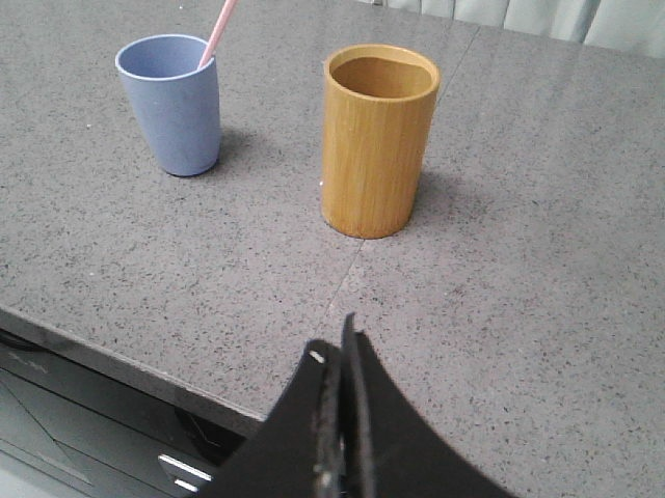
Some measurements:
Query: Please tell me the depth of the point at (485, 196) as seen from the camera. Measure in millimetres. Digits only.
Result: 468
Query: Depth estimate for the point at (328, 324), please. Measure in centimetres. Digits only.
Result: 36.5
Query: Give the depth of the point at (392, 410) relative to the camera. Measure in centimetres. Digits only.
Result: 8.2
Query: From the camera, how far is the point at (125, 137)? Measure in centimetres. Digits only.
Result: 51.8
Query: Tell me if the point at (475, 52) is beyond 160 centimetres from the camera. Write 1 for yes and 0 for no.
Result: 0
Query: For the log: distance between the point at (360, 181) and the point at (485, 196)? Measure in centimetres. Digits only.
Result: 14.8
